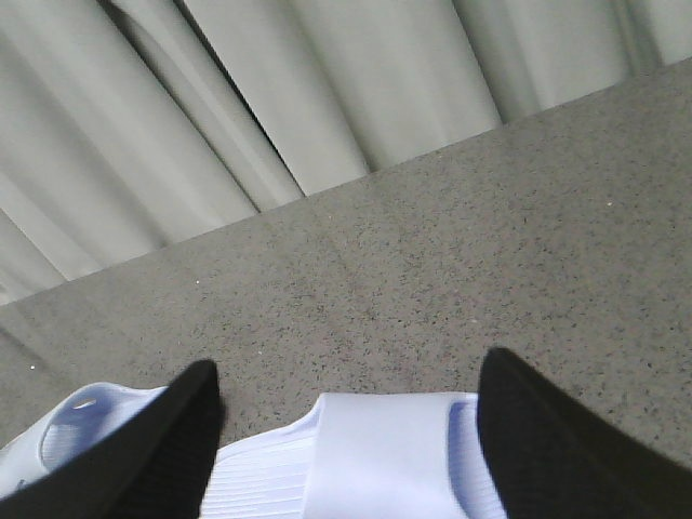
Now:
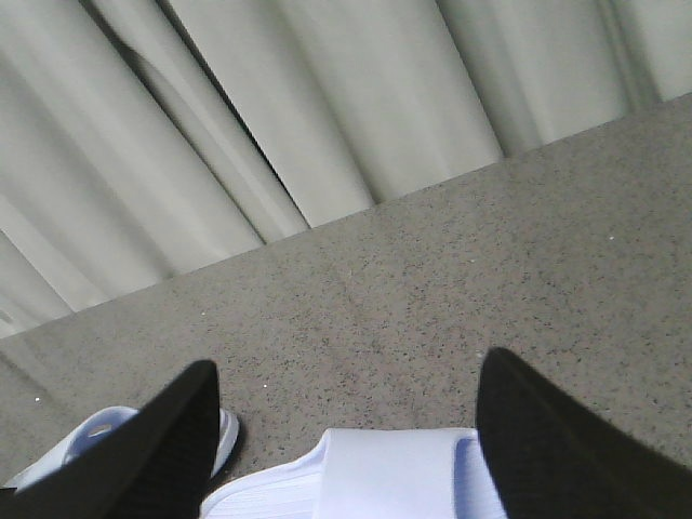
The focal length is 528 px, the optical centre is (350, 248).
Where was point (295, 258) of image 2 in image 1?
[290, 227]
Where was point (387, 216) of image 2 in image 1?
[383, 184]
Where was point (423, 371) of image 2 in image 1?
[417, 337]
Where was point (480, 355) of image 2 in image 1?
[475, 321]
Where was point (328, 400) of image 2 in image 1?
[322, 366]
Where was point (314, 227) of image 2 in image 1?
[308, 195]
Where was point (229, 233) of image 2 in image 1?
[223, 201]
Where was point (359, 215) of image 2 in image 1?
[354, 183]
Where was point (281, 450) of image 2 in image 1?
[276, 415]
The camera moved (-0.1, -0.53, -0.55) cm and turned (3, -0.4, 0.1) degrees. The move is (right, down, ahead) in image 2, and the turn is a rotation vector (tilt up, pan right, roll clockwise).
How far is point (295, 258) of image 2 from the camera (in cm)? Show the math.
In image 1: (290, 227)
Lens distortion: small
Without the rotation = (290, 227) rotated by (-3, 0.4, -0.1) degrees = (294, 255)
Shift in y = 255 − 258 = -3 px, too small to triangulate
Depth ≈ 66.6 cm
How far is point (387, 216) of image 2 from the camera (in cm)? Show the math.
In image 1: (383, 184)
Lens distortion: small
Without the rotation = (383, 184) rotated by (-3, 0.4, -0.1) degrees = (386, 212)
Shift in y = 212 − 216 = -4 px, too small to triangulate
Depth ≈ 64.2 cm
